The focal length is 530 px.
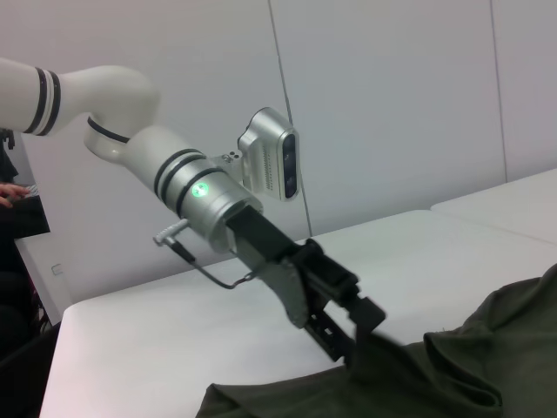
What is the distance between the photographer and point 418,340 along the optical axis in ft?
1.612

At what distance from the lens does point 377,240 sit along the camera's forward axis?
811 mm

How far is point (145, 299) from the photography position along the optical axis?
0.767m

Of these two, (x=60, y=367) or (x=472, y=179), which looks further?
(x=472, y=179)

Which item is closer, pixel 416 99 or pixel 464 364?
pixel 464 364

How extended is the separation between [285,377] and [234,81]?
53.6 centimetres

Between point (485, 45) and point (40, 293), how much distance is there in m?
1.401

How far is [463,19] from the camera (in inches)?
37.12

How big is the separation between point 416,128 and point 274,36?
0.307m

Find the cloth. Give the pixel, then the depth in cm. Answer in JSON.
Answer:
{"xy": [470, 367], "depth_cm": 40.9}

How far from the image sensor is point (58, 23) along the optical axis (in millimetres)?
771

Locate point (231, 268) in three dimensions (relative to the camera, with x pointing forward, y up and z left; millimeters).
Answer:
(826, -90, 81)

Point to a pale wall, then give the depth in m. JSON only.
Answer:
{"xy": [392, 104], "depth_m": 0.943}

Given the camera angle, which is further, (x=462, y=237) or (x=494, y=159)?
(x=494, y=159)

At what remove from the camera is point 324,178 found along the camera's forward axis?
3.075 ft

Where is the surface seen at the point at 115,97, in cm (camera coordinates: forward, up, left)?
(46.6, 9.9, 14.8)

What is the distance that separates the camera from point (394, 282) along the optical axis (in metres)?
0.634

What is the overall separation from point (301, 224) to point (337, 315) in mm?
377

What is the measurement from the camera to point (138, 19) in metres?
0.802
